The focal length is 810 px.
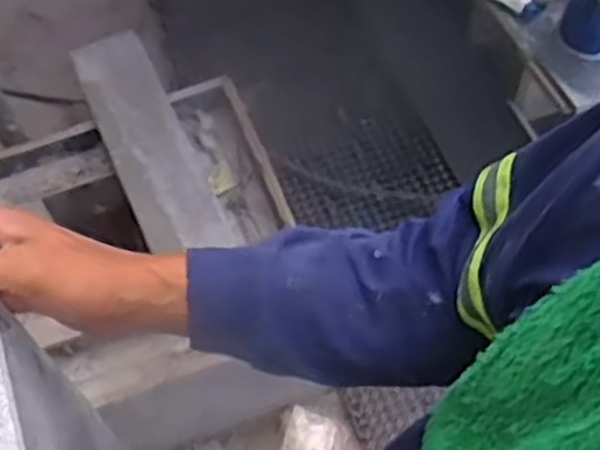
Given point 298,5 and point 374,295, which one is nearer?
point 374,295

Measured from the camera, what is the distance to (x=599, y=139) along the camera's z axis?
0.324 meters

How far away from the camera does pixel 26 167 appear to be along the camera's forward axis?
147.9cm

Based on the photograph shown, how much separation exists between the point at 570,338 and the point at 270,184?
1168mm

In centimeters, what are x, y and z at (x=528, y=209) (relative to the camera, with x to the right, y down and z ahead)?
(10.5, -0.7, 38.5)

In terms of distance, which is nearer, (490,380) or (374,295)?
(490,380)

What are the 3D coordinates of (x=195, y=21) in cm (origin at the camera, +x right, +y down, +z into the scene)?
(-26.8, -52.0, 208.1)

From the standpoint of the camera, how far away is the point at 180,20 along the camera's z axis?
2089 millimetres

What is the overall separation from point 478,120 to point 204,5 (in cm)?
81.6

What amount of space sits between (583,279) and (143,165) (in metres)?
1.176

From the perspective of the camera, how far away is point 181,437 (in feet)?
5.141

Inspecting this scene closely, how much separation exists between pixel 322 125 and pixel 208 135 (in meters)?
0.432

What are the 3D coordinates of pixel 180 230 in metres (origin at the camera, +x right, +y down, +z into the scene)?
(-0.198, 0.010, 1.333)

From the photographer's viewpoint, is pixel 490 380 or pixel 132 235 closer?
pixel 490 380

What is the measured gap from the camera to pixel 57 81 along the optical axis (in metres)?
1.901

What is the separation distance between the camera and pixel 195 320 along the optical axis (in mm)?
507

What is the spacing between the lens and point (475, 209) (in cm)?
49.2

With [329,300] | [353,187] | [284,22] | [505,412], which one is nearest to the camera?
[505,412]

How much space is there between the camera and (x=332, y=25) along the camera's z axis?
2028 mm

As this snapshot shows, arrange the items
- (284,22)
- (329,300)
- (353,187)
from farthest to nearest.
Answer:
(284,22) > (353,187) > (329,300)

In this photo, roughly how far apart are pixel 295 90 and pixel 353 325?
1505 mm

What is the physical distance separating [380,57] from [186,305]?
4.924 ft

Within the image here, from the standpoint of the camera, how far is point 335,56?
2003 millimetres
